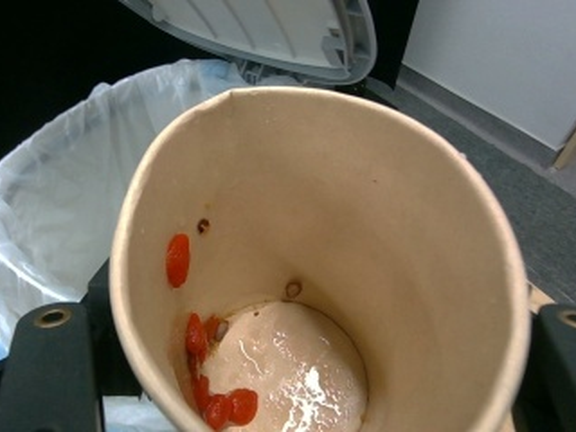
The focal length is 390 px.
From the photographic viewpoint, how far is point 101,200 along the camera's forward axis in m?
0.301

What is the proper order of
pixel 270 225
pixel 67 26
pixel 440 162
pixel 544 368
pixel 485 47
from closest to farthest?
pixel 544 368 < pixel 440 162 < pixel 270 225 < pixel 67 26 < pixel 485 47

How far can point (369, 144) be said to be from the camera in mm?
100

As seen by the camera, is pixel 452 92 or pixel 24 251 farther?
pixel 452 92

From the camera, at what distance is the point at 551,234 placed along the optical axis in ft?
4.151

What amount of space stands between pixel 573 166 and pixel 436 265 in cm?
169.4

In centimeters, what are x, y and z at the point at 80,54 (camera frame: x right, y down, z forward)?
(-61.9, -48.0, 110.6)

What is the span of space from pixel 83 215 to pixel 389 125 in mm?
271

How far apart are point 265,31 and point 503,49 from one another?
1.476 meters

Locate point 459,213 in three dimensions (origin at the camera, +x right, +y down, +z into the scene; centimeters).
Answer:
(3.6, -0.1, 8.6)

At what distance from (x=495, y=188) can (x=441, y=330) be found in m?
1.478

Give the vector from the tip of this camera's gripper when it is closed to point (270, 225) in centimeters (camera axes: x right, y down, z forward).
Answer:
(-0.5, -0.3, 2.7)

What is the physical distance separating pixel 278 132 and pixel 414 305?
0.191 ft

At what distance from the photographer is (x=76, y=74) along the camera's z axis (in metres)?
1.138

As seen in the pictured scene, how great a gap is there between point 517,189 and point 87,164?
4.763ft

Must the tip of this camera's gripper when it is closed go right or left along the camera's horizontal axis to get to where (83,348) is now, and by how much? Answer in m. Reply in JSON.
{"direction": "left", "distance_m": 0.030}

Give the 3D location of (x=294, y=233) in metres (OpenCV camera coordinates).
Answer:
(0.002, 0.006, 0.143)

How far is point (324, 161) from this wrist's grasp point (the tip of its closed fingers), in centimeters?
2.5

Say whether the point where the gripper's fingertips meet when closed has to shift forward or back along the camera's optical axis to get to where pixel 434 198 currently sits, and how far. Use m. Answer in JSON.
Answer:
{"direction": "back", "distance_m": 0.021}

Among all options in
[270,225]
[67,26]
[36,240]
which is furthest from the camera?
[67,26]

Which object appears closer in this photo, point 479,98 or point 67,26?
point 67,26

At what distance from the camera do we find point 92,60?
1.135m

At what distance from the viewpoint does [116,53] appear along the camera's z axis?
1.158 meters

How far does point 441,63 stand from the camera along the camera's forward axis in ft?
5.384

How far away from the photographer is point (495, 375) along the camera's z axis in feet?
0.214

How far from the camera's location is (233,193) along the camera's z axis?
0.119 meters
